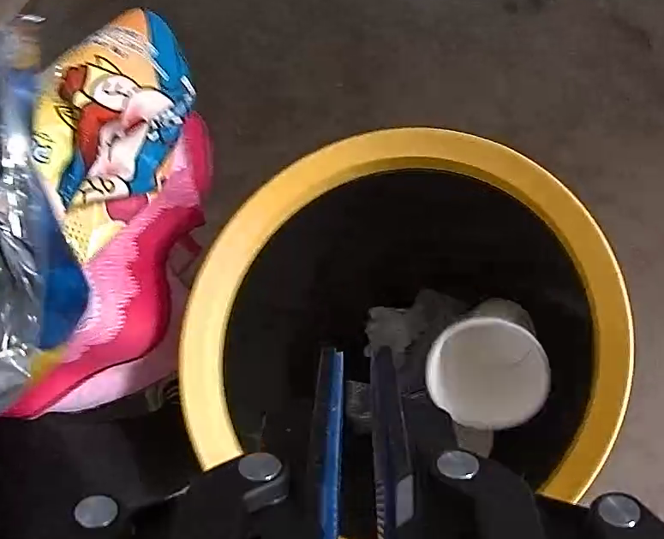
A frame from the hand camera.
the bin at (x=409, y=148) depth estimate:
31.9 cm
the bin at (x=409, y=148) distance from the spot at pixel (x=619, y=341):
17.1 cm
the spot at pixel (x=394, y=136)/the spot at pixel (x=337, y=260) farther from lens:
The spot at pixel (x=337, y=260)
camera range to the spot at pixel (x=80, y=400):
38.1 cm
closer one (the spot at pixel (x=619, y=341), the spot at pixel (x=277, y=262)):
The spot at pixel (x=619, y=341)
